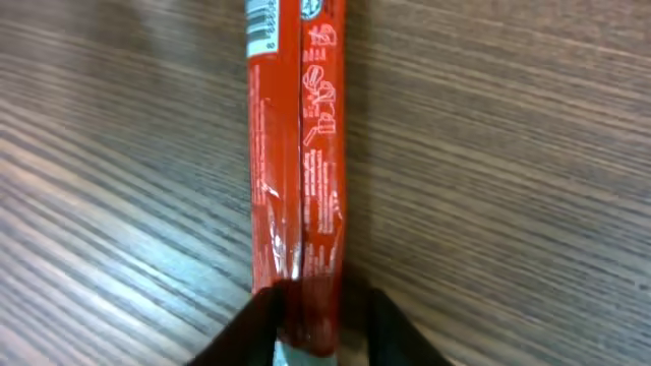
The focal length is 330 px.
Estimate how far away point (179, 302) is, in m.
0.116
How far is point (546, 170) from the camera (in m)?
0.086
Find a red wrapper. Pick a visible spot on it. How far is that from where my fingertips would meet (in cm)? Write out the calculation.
Where the fingertips would meet: at (321, 303), depth: about 9.5 cm
Red wrapper: at (295, 31), depth: about 9.0 cm
Ahead = object depth - fingertip depth = 9.0 - 9.5 = -0.5 cm
Right of the fingertips: about -0.7 cm
Down from the fingertips: about -7.6 cm
Distance = sqrt(ahead^2 + right^2 + down^2) = sqrt((-0.5)^2 + (-0.7)^2 + (-7.6)^2) = 7.6 cm
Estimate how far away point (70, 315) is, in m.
0.129
